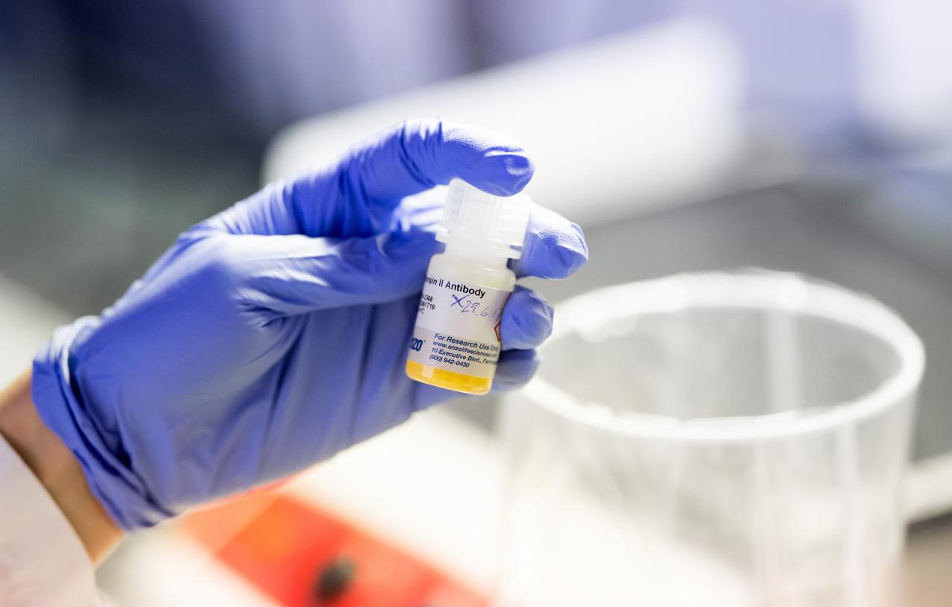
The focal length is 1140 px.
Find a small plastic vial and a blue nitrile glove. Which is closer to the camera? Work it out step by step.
Small plastic vial: pixel (467, 290), depth ≈ 31.4 cm
Blue nitrile glove: pixel (284, 326), depth ≈ 35.3 cm
Compare the depths: 31.4 < 35.3
Closer: small plastic vial
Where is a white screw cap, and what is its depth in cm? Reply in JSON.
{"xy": [484, 219], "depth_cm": 31.9}
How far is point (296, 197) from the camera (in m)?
0.362
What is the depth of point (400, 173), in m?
0.340
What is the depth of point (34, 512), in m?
0.349
